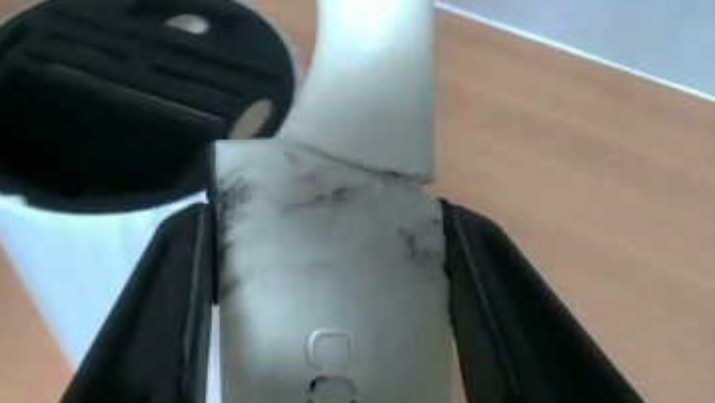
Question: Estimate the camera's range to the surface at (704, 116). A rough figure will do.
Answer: Estimated at 58 centimetres.

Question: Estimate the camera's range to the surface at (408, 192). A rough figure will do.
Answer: Estimated at 12 centimetres.

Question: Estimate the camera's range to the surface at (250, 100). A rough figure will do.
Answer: Estimated at 26 centimetres.

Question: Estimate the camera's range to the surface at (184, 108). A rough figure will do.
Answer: Estimated at 26 centimetres.

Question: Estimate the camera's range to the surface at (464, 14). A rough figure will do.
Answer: Estimated at 64 centimetres.

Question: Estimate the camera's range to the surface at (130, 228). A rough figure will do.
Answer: Estimated at 22 centimetres.

